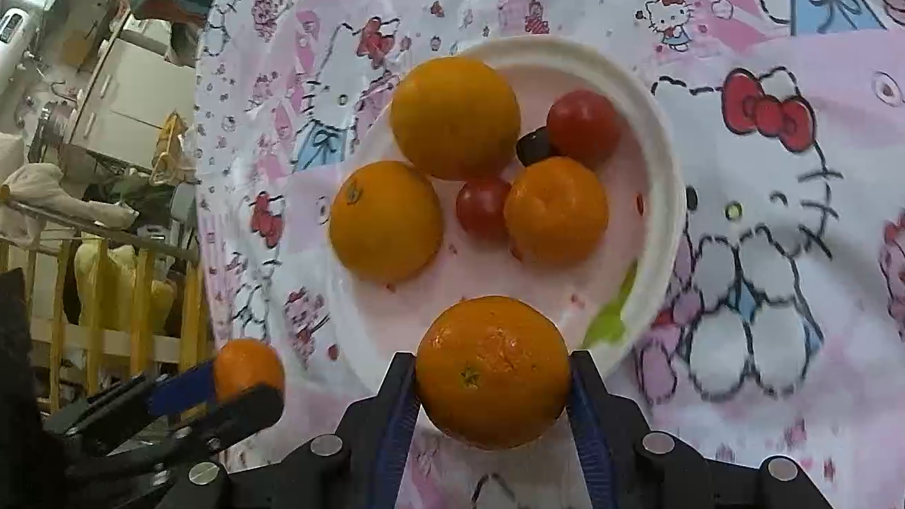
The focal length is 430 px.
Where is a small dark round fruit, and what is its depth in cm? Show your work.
Position in the image: (584, 124)
Opposite edges: (549, 110), (618, 141)
Size in the image = √((618 − 549)² + (141 − 110)²) = 76 px
Actual size ≈ 3.1 cm
Depth = focal length × actual size / size in the image = 430 × 3.1 / 76 = 17.5 cm
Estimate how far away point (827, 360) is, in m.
0.11
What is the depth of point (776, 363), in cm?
12.4
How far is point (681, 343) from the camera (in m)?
0.15
